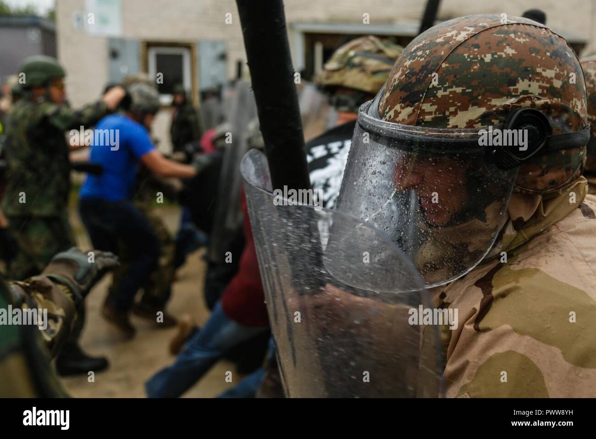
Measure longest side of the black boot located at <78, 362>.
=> 0.26 meters.
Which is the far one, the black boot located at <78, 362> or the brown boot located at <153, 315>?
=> The brown boot.
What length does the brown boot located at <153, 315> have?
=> 0.27 meters.
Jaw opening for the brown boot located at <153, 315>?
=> 0.09 meters.
